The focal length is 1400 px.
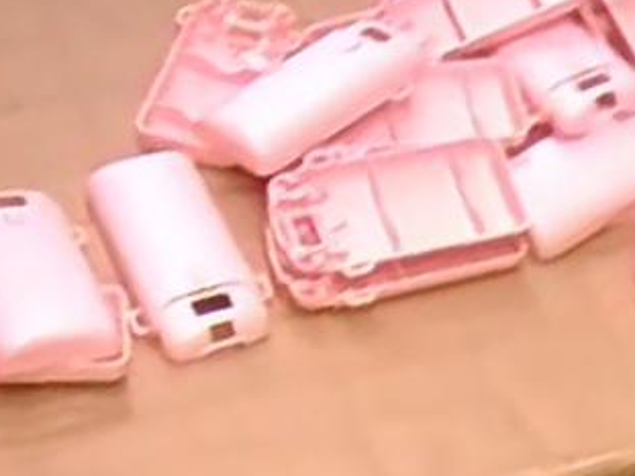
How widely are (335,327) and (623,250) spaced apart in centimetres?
12.3

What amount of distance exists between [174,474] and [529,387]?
5.00 inches

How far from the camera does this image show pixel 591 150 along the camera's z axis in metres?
0.552

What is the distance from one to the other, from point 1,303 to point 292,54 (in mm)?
157

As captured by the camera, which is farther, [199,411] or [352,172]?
[352,172]

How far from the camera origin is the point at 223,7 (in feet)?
1.991

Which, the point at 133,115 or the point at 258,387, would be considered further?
the point at 133,115

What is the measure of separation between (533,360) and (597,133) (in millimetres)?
109

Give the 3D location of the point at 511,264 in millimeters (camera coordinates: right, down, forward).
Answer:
(73, 10, 528)

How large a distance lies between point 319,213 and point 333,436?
95mm

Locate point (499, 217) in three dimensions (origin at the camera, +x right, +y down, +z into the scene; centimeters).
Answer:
(6.8, -0.8, 52.6)

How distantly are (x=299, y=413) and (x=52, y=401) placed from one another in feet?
0.272

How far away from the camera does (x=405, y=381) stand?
0.487 metres

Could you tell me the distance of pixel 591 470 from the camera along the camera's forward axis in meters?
0.420

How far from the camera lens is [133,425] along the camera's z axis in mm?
471

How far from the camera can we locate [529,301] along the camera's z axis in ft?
1.709

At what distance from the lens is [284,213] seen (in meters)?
0.519

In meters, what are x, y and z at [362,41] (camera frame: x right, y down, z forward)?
(0.018, -0.079, 0.569)

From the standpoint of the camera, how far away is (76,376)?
0.471 m

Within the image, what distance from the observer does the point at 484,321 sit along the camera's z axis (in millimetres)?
511
